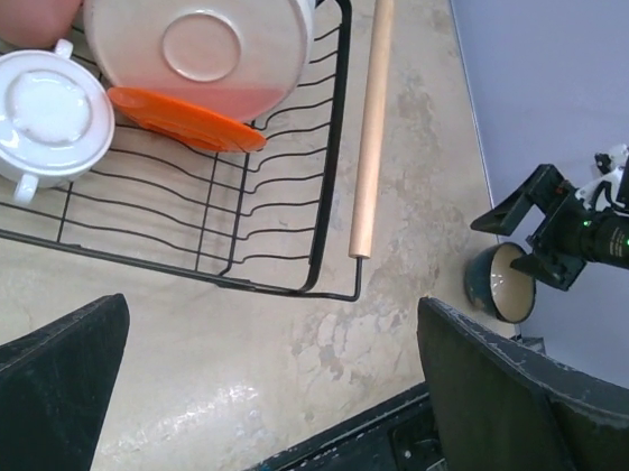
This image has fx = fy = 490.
Question: Is the dish rack at column 184, row 211 neither right of the centre nor in the exact middle of the photo?
Answer: yes

Question: If the robot's leftward approach in the camera view was meant to end in line with the wooden handle, which error did it make, overshot or stopped short?
Answer: overshot

Question: Suppose the robot wants the dish rack at column 184, row 211 dead centre in its view. Should it rotate the camera right or left?
Answer: left

